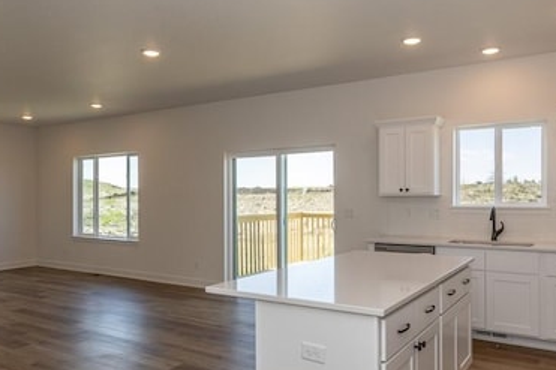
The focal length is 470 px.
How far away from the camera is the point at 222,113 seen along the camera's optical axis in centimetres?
671

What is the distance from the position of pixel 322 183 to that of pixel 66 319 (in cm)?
333

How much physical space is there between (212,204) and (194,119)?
130cm

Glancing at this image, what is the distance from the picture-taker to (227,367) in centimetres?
370

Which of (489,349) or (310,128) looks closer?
(489,349)

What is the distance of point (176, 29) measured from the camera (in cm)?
373

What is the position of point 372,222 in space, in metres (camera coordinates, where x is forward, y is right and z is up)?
(5.45, 1.10, -0.44)

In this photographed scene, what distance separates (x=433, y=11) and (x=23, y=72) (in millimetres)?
4183

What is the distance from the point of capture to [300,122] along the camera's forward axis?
6006 millimetres

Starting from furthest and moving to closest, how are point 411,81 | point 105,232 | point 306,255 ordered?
1. point 105,232
2. point 306,255
3. point 411,81

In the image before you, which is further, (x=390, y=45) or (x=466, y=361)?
(x=390, y=45)

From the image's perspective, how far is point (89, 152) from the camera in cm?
835

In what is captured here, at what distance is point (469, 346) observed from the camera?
3.33 meters

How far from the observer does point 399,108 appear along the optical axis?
525 cm

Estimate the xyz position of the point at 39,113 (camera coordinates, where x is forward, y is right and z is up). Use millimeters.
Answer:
(7518, -3725, 1124)

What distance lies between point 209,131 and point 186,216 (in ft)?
4.35

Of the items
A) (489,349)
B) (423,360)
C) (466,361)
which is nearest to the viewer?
(423,360)

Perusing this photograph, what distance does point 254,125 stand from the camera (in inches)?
252

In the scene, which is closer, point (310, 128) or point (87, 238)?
point (310, 128)

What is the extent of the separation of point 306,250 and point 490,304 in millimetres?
2575

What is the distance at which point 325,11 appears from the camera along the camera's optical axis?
11.1ft

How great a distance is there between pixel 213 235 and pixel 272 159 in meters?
1.42

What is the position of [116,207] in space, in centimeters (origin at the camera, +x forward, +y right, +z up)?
(818, -277, -39)
